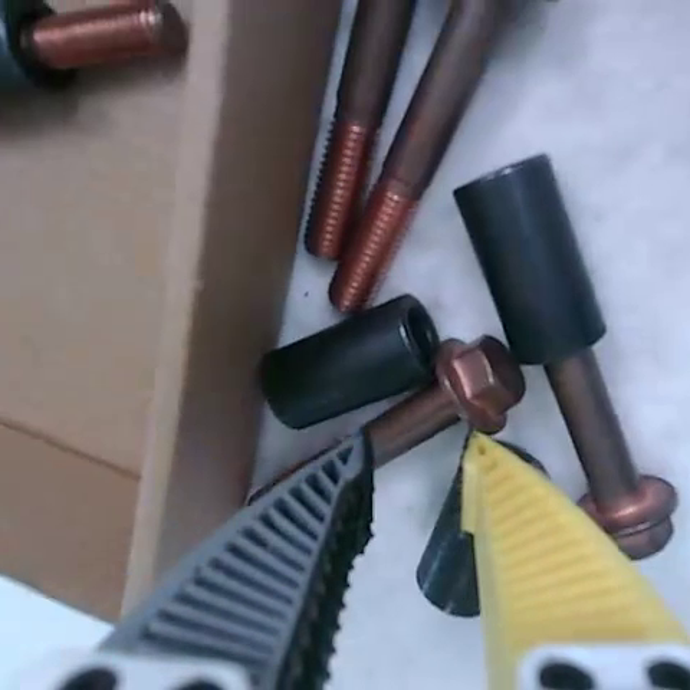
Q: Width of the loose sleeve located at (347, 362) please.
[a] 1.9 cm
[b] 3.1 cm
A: [a] 1.9 cm
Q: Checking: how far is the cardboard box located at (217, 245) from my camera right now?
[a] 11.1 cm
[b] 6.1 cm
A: [a] 11.1 cm
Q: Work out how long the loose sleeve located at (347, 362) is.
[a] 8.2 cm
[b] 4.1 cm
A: [b] 4.1 cm
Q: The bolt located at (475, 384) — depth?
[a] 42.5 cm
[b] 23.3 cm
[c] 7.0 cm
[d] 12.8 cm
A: [d] 12.8 cm
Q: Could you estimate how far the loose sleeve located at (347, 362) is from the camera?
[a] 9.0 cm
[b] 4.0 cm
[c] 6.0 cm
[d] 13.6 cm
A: [d] 13.6 cm
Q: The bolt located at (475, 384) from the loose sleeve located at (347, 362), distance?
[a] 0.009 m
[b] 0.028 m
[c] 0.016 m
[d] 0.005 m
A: [b] 0.028 m
